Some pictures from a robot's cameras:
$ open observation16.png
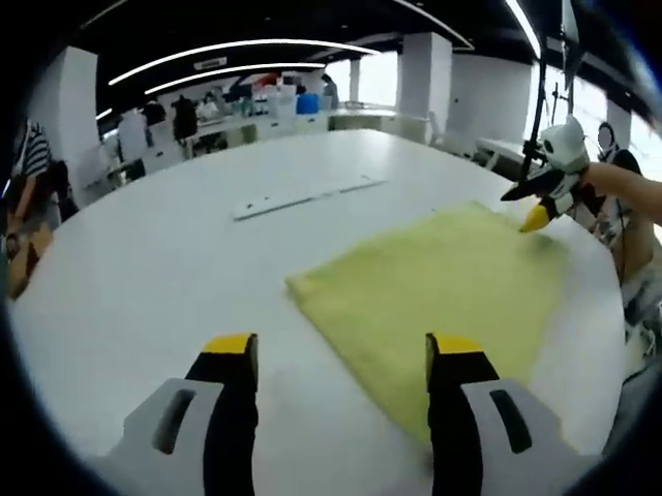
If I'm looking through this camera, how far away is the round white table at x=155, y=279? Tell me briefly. 18.9 cm or so.
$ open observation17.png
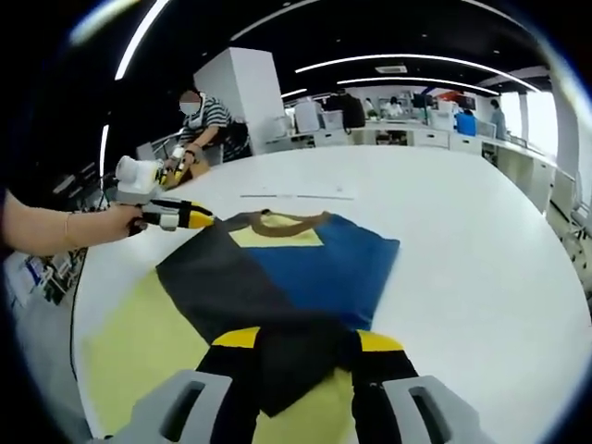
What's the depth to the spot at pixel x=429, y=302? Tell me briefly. Looks like 14.2 cm.
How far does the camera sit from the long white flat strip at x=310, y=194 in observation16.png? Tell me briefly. 35.4 cm.
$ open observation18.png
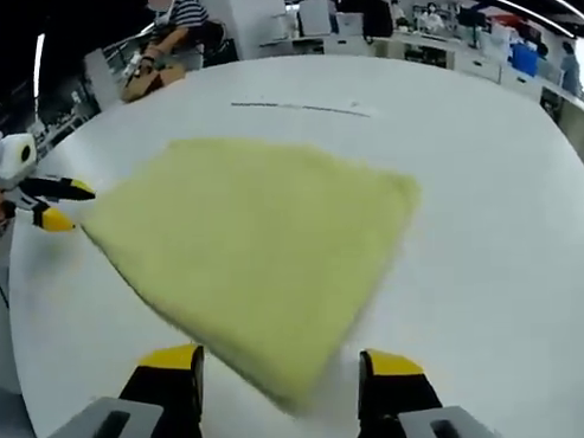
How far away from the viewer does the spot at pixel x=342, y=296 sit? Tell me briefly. 14.7 cm or so.
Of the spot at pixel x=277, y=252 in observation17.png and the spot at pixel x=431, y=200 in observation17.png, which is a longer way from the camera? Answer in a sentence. It's the spot at pixel x=431, y=200 in observation17.png.
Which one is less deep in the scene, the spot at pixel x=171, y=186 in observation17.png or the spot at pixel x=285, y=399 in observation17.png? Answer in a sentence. Pretty sure it's the spot at pixel x=285, y=399 in observation17.png.
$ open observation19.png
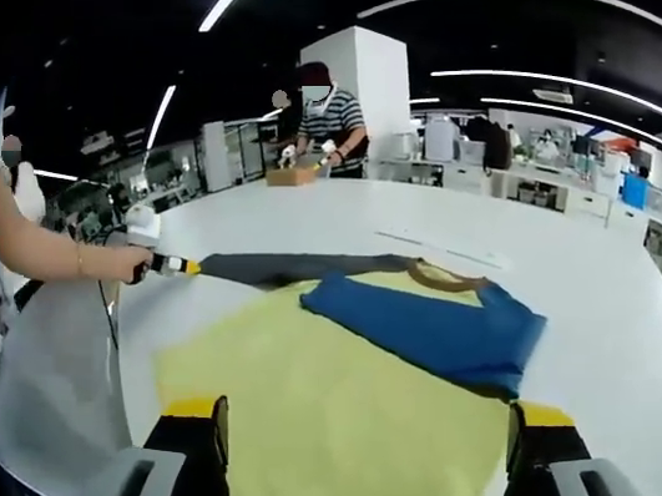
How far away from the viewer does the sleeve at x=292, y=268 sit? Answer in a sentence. Its depth is about 45.9 cm.
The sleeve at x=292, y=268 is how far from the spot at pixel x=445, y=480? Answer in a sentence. I'd say 39.2 cm.
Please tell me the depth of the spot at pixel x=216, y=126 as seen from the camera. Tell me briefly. Maybe 491.0 cm.
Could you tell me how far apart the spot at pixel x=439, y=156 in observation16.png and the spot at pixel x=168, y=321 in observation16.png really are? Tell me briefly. Somewhere around 78.2 cm.
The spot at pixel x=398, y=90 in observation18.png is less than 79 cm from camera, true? Yes.
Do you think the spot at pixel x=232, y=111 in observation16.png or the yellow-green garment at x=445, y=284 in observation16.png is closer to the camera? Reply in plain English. The yellow-green garment at x=445, y=284 in observation16.png, by the look of it.
